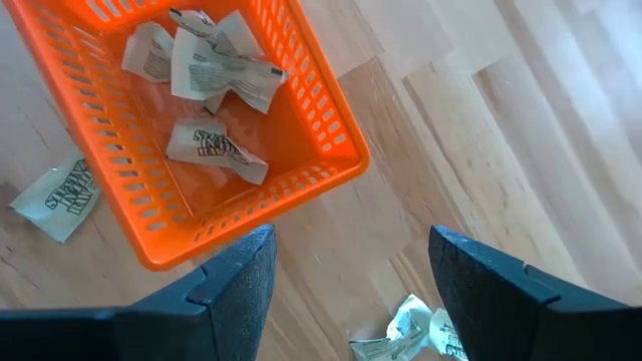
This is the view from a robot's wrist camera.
Q: Given that the stray packet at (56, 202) won't move, must the orange bin at (186, 206) go left or right to reach it?
[1] right [2] left
A: 2
Q: If the gripper travels 0.03 m the way it's pointing, do its fingertips stop short of the point level with the orange bin at (186, 206)?
[1] No [2] Yes
A: 2
